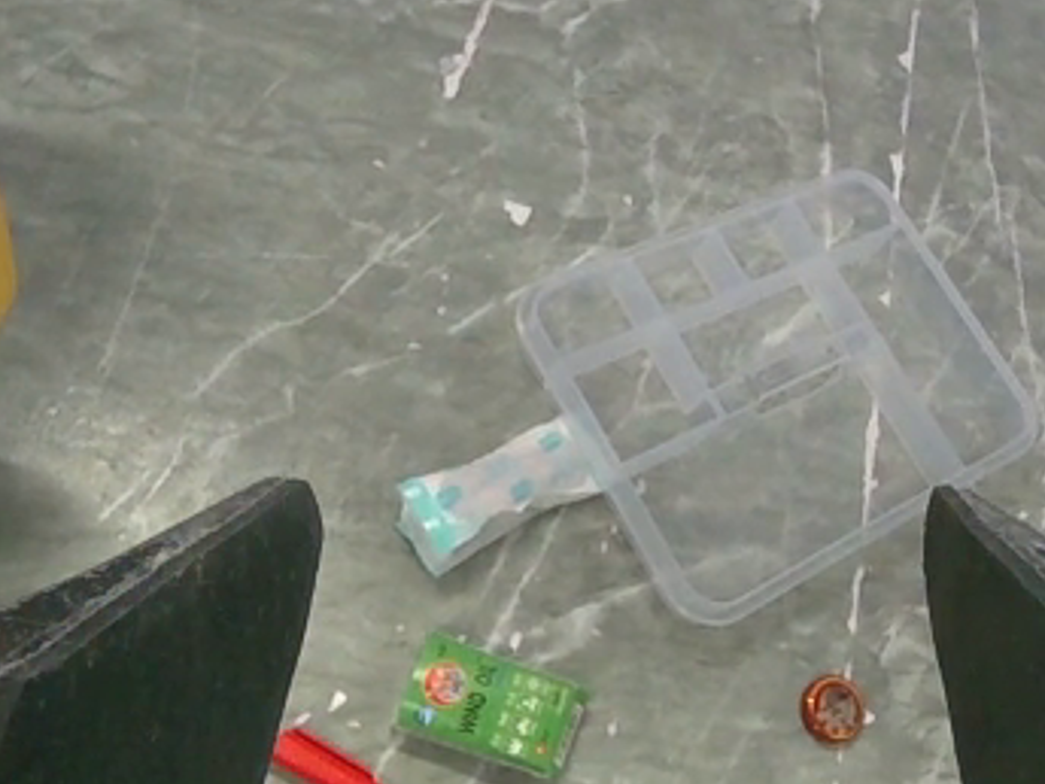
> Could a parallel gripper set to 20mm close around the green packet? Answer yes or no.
no
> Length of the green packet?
The actual length of the green packet is close to 61mm.
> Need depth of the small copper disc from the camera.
The small copper disc appears at a camera distance of 470mm.
